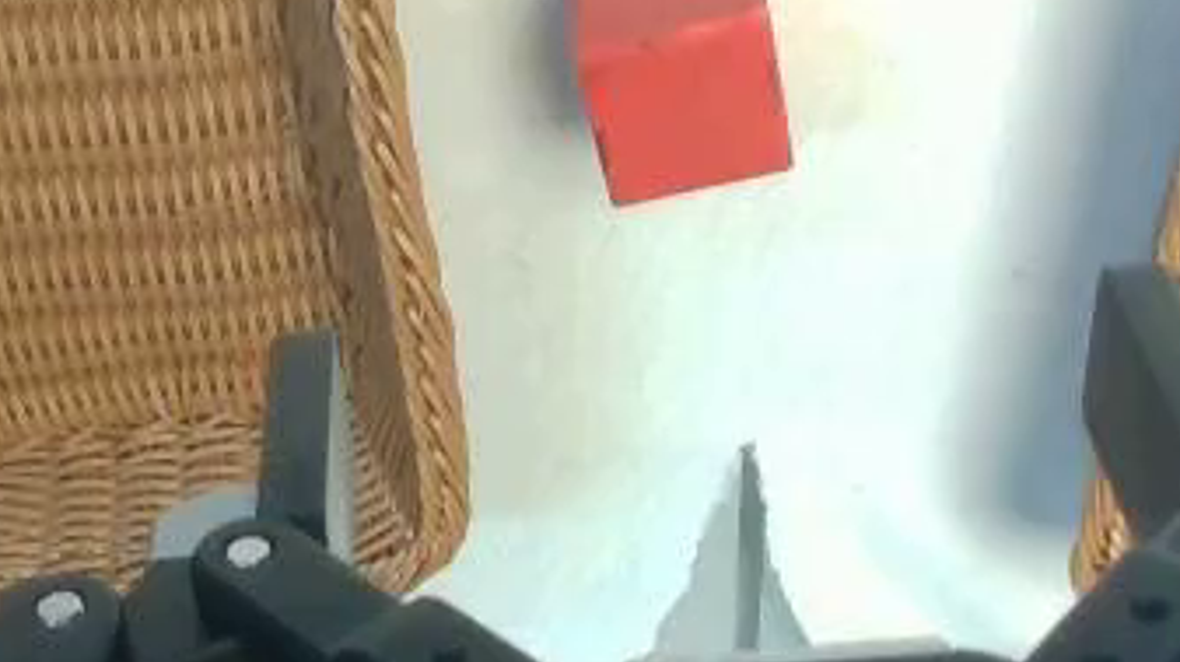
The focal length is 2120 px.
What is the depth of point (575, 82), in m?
0.580
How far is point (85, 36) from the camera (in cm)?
56.0
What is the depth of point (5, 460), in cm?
66.1
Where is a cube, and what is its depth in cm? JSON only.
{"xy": [677, 61], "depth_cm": 52.1}
